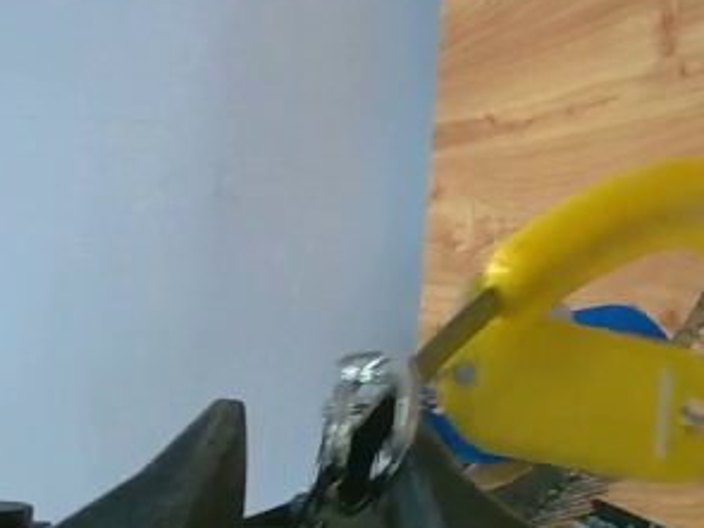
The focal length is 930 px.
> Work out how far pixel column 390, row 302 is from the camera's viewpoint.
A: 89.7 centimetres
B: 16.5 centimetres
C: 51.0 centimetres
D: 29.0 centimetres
A
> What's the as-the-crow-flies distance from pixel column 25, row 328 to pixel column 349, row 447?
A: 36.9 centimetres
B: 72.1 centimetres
B
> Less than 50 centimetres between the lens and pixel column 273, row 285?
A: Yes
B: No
B
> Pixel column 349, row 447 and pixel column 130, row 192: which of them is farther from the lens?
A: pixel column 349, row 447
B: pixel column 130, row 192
B
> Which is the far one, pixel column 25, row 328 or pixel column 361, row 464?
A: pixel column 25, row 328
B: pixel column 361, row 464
A
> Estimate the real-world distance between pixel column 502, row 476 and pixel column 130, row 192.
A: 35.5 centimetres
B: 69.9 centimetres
B
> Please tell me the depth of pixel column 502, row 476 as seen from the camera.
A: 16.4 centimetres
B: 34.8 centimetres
A
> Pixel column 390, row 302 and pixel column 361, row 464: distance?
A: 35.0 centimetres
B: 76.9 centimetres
B
